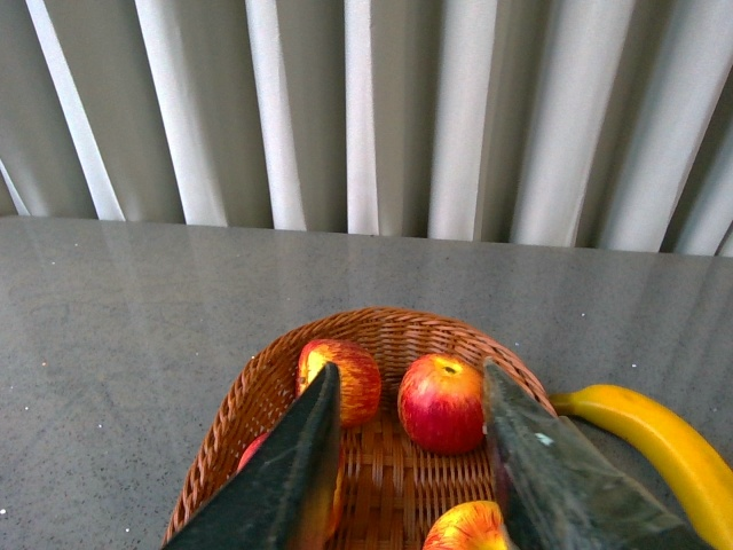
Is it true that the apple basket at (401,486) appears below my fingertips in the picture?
yes
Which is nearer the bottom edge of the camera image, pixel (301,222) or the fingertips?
the fingertips
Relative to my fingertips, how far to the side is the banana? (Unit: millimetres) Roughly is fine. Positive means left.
-223
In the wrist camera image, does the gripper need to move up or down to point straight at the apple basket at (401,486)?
down
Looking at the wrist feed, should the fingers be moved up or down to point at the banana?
down
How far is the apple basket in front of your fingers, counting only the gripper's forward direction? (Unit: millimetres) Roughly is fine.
131
